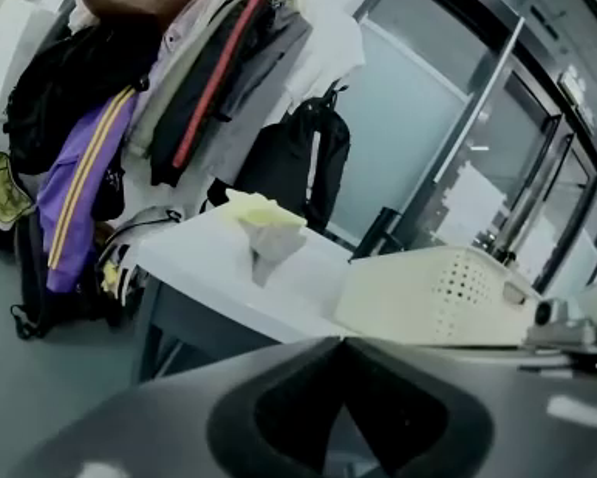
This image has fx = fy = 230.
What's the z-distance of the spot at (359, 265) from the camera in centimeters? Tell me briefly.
Along the camera's viewing axis, the spot at (359, 265) is 48.7 cm out.
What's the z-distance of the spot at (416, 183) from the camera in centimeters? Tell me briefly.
Along the camera's viewing axis, the spot at (416, 183) is 133.3 cm out.
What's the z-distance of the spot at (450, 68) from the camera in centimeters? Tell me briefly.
Along the camera's viewing axis, the spot at (450, 68) is 110.5 cm out.
